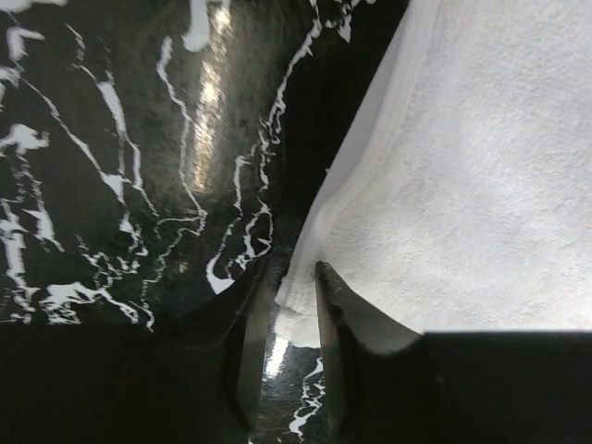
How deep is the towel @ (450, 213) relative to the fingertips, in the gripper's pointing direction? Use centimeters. 1.2 centimeters
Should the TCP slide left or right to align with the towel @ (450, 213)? right
